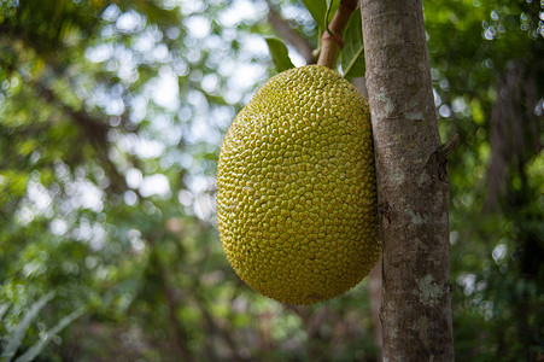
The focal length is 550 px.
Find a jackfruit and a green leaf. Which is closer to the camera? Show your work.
Jackfruit: pixel (299, 188), depth ≈ 75.6 cm
Green leaf: pixel (354, 48), depth ≈ 92.0 cm
Compare the depths: 75.6 < 92.0
Answer: jackfruit
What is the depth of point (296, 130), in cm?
78.4
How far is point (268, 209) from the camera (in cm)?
76.7
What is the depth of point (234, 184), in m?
0.816
